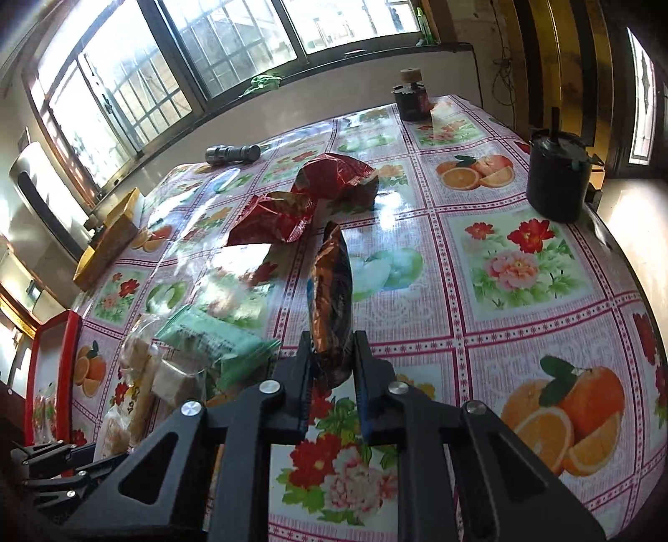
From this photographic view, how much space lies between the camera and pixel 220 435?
0.060m

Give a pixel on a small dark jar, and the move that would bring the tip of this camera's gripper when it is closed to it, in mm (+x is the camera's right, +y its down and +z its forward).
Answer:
[411,98], offset (130, -324, 202)

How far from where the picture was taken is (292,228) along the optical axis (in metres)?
0.221

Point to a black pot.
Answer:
(557,184)

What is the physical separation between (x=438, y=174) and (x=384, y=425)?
0.836 ft

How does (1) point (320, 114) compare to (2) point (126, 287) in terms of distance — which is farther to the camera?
(1) point (320, 114)

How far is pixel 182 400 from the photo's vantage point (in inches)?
6.24

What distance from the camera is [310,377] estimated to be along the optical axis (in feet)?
0.289

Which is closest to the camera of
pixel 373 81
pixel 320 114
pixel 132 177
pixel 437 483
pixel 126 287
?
pixel 437 483

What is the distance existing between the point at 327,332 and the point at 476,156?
277mm

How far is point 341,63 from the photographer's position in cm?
81.7

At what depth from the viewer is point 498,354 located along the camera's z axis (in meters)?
0.120

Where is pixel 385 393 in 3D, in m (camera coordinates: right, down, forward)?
(0.017, 0.038, 0.075)

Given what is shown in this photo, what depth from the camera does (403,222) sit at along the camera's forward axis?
215 millimetres

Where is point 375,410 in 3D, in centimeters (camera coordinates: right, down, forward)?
(1.3, 4.1, 7.0)

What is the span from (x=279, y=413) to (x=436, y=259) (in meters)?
0.153

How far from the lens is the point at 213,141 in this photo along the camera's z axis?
1095mm

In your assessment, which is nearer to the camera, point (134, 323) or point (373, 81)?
point (134, 323)

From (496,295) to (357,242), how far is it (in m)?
0.122
